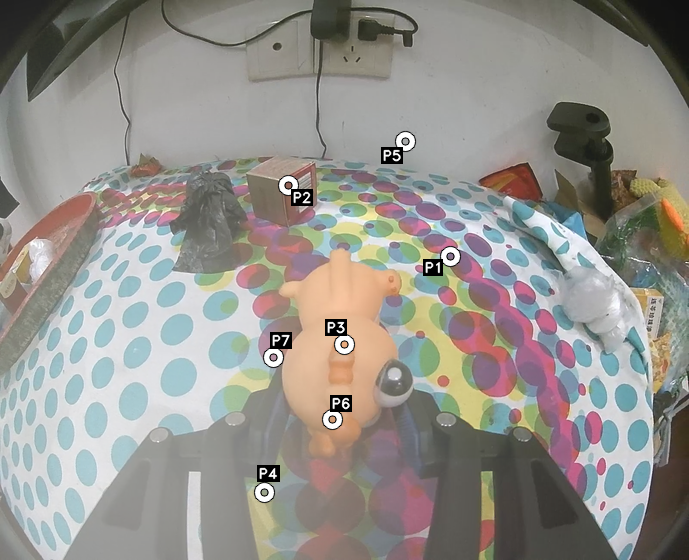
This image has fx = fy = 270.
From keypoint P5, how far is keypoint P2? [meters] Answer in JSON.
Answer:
{"value_m": 0.180}
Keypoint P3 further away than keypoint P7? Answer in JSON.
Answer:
{"value": false}
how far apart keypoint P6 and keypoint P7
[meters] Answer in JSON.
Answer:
{"value_m": 0.071}
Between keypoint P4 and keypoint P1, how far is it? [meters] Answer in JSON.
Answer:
{"value_m": 0.194}
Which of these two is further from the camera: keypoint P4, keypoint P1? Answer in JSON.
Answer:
{"value": "keypoint P1"}
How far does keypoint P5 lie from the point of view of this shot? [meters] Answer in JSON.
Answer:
{"value_m": 0.273}
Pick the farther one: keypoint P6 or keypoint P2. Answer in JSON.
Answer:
{"value": "keypoint P2"}
